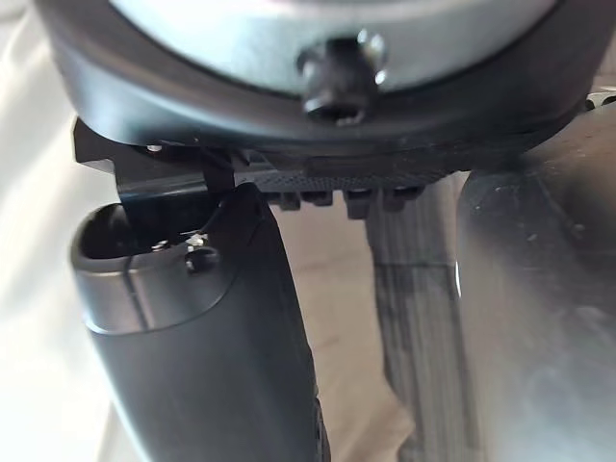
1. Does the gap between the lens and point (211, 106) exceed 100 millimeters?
No
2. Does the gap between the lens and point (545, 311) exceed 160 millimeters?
No
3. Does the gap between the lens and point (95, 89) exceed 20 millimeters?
Yes
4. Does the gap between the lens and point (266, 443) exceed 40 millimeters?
Yes
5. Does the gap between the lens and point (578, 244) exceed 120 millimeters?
No
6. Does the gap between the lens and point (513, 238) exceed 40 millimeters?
Yes
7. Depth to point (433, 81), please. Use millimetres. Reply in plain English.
Close to 47 millimeters.
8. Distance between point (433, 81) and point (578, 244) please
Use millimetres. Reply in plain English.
Roughly 62 millimeters.
